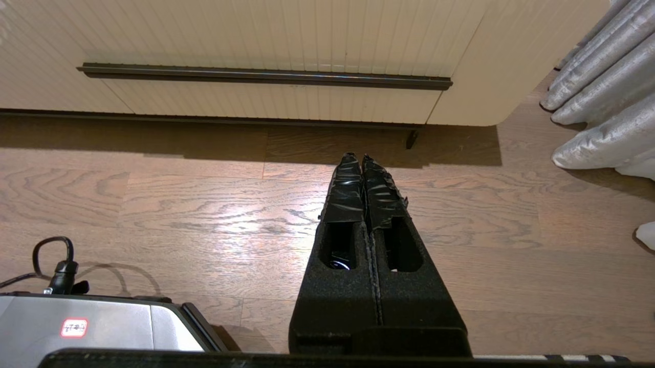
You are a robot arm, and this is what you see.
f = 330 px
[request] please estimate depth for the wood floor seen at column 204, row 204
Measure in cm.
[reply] Approx. 73.9 cm
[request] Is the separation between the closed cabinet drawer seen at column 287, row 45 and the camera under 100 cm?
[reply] Yes
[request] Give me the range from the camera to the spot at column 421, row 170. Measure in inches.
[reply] Approx. 30.0 in
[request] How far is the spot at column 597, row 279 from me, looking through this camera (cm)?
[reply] Approx. 67.0 cm
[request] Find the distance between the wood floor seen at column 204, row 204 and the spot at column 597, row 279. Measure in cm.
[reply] Approx. 84.1 cm
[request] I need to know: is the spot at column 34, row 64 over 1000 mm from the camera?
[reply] No
